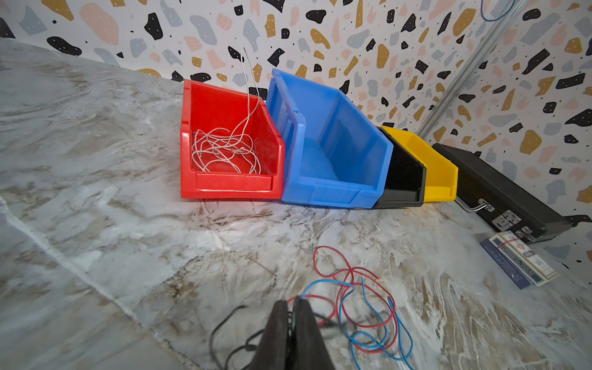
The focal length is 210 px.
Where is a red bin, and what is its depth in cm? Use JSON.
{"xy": [214, 107], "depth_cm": 33.1}
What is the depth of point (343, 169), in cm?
38.4
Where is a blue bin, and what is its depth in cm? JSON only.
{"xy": [338, 149], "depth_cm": 40.8}
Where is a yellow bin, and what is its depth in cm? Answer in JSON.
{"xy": [441, 170], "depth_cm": 45.6}
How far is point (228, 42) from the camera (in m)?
0.475
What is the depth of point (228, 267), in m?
0.211
